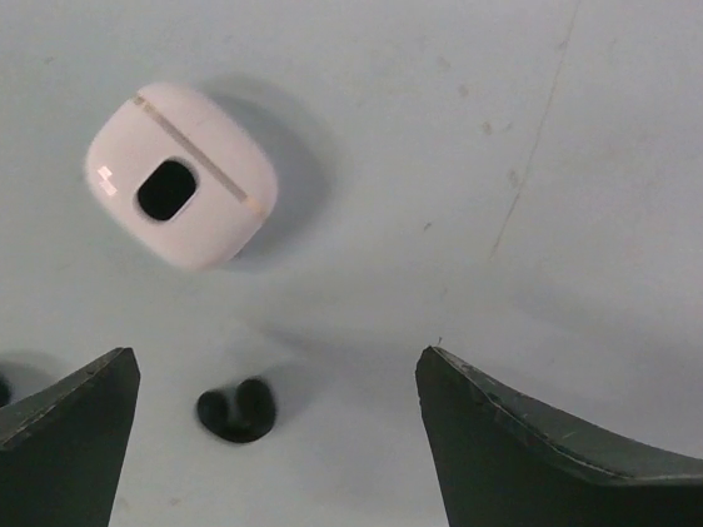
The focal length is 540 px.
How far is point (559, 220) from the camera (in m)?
0.19
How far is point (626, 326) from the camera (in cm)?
19.8
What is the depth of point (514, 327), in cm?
19.3
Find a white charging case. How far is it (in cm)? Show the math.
Location: (179, 170)
Opposite edges: (114, 115), (249, 238)
Size in pixels = sqrt((249 - 114)^2 + (238 - 115)^2) = 183 px
Actual size: about 5.2 cm
Depth = focal length * actual size / size in pixels = 540 * 5.2 / 183 = 15.3 cm
